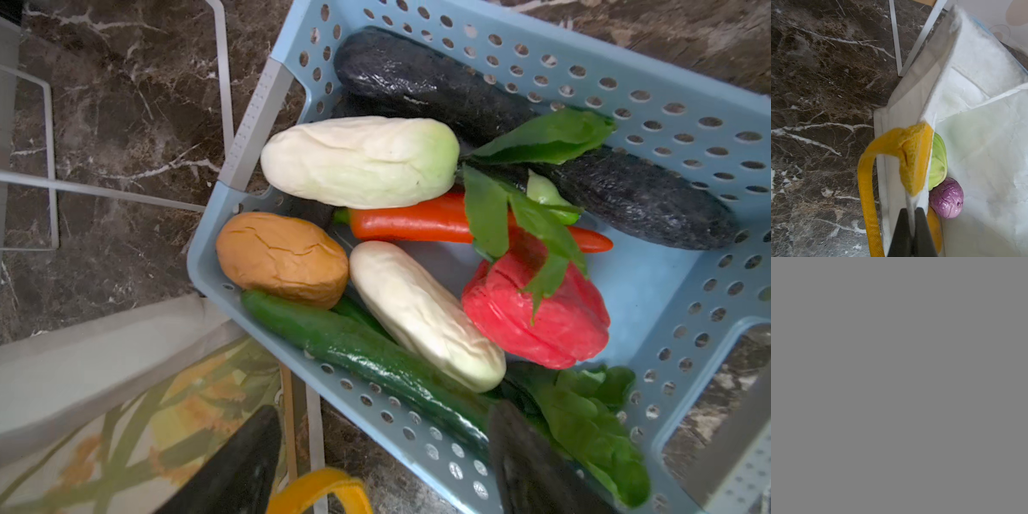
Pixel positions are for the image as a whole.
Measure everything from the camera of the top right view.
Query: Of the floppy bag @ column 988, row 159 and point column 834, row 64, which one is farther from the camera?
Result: point column 834, row 64
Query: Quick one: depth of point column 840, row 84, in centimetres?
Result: 28.7 centimetres
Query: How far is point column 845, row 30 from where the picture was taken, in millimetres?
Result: 314 millimetres
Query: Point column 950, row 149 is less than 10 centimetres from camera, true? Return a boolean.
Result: false
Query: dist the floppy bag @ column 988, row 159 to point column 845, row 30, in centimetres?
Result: 34.6 centimetres
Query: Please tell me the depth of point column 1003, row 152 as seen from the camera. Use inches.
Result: 8.0 inches
